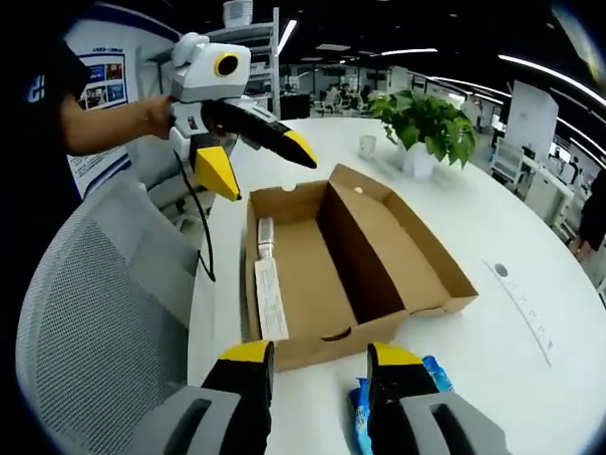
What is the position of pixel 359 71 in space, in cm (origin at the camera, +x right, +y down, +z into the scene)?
(151.9, -457.4, 480.5)

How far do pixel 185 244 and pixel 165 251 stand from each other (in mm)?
57

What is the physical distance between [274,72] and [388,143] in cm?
146.5

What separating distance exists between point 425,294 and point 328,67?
662.0 cm

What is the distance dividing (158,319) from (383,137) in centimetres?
126.1

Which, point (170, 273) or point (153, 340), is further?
point (170, 273)

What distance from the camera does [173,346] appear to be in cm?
23.3

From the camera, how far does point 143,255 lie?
0.867ft

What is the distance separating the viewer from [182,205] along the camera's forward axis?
1.612m

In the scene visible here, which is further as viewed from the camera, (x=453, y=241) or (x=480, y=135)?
(x=480, y=135)

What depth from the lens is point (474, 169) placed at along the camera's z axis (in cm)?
78.2

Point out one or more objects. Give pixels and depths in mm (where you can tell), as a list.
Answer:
- grey mesh office chair (98,317)
- potted plant (426,122): 489 mm

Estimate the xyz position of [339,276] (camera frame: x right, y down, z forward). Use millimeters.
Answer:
(57, 77, 325)

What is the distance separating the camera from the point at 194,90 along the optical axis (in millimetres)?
156

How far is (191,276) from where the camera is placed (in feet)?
1.165

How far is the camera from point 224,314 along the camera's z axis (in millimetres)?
280

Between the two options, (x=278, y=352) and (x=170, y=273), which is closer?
(x=278, y=352)

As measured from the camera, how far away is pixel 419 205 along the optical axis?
493 millimetres
